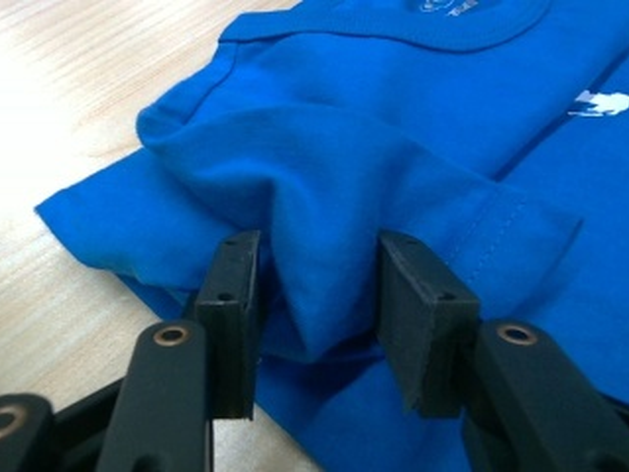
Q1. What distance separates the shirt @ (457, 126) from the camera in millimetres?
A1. 130 mm.

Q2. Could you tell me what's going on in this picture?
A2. A black two-fingered gripper is pinching a fold of a blue shirt that lies on a pale wood-grain surface.

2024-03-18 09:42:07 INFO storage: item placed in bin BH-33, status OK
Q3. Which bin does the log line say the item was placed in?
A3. The item was placed in bin BH-33.

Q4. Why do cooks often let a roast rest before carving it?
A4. To keep the meat juicy

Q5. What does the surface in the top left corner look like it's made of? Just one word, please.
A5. Wood

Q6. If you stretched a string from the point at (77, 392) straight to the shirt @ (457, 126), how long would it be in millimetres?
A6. 128 mm.

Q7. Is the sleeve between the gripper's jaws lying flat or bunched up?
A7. Bunched up

